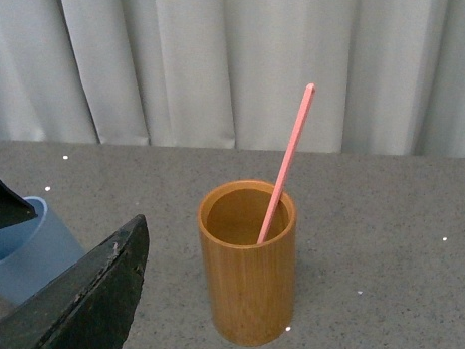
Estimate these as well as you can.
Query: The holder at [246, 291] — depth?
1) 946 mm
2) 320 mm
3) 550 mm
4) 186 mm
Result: 2) 320 mm
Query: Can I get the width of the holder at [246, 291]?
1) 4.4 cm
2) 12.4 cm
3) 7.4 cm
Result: 3) 7.4 cm
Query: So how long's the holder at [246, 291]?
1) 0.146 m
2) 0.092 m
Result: 1) 0.146 m
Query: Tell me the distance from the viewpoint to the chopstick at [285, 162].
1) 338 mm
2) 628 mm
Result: 1) 338 mm
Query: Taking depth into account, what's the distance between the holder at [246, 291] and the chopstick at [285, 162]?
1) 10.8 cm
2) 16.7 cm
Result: 1) 10.8 cm
